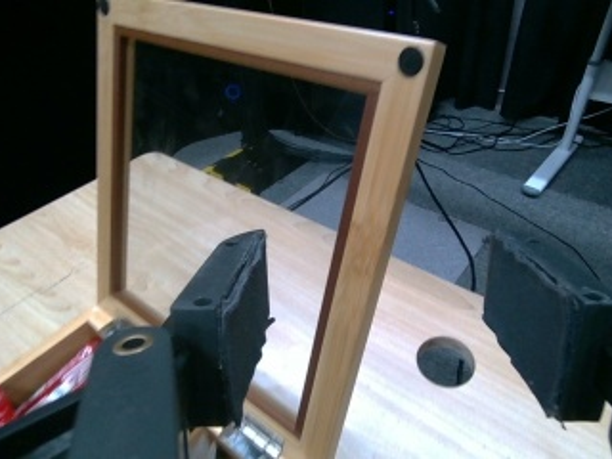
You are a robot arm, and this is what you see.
1. Measure the spot at (410, 102) to the spot at (435, 437), straight line. (in inches)
I get 10.3 inches.
2. How far off is the spot at (435, 437) from whoever took this picture in inches?
12.1 inches or so.
3. Distance between the spot at (473, 251) and the spot at (111, 157) please
(in inches)
Around 48.3 inches, point to point.
4. Camera-to-spot at (327, 276) range in inches?
Maybe 7.8 inches.
5. Is the spot at (473, 251) nearer to the point the photo was taken from than the spot at (410, 102)? Answer yes or no.
no
6. please estimate depth for the spot at (87, 211)
(in inches)
Its depth is about 22.7 inches.
